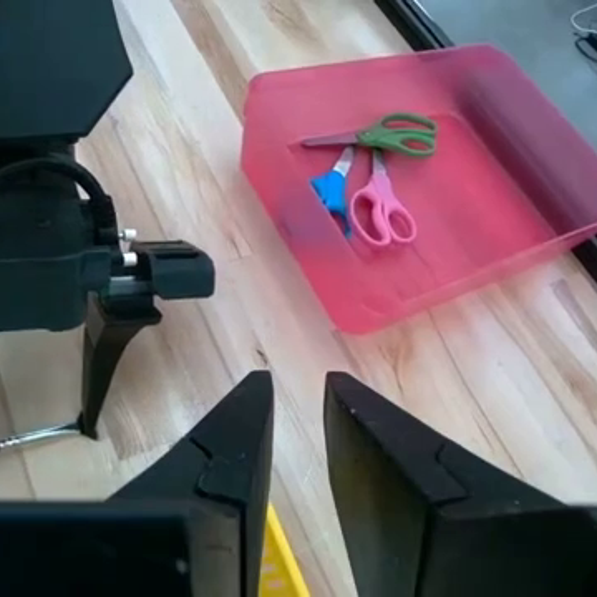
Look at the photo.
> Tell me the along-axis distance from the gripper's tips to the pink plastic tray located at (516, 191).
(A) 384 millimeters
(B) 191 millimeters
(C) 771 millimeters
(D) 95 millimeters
A
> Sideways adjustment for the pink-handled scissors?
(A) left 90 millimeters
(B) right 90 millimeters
B
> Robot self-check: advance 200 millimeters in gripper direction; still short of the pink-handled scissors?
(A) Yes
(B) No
A
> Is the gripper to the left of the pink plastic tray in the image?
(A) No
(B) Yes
B
